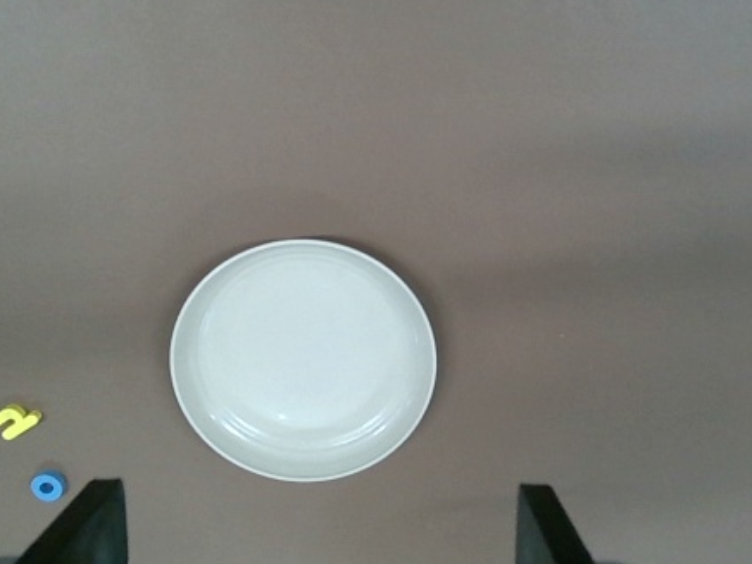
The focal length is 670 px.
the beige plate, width Around 19.9 centimeters across.
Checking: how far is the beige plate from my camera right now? Maybe 51.7 centimeters.
